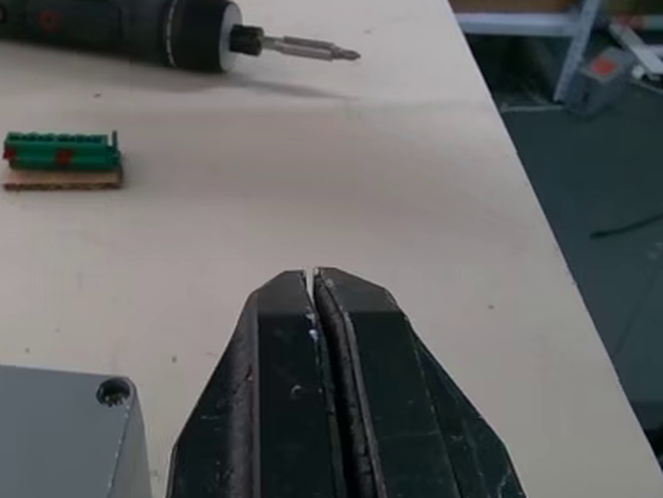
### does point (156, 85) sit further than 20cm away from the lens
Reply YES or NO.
YES

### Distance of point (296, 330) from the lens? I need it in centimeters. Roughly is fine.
around 8cm

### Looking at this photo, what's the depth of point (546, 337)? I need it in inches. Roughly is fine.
around 10in

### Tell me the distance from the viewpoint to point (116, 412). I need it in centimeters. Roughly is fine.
around 15cm

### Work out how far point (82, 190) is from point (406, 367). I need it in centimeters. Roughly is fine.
around 25cm

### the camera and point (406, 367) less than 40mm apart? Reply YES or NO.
NO

